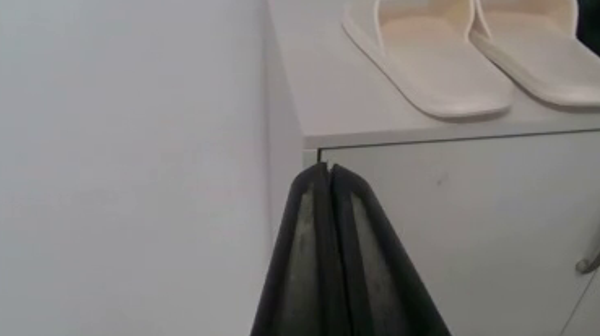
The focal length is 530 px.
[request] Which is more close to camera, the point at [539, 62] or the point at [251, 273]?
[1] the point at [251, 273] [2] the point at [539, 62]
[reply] [2] the point at [539, 62]
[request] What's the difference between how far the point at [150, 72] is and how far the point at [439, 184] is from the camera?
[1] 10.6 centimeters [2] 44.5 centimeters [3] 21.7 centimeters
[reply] [3] 21.7 centimeters
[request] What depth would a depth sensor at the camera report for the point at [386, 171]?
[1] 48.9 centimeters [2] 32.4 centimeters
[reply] [2] 32.4 centimeters
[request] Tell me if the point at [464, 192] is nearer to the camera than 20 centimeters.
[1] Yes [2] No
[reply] [2] No
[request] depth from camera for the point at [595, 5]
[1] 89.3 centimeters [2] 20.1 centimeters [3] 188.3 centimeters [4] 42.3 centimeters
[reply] [4] 42.3 centimeters
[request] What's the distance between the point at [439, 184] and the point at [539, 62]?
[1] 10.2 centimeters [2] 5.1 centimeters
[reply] [1] 10.2 centimeters
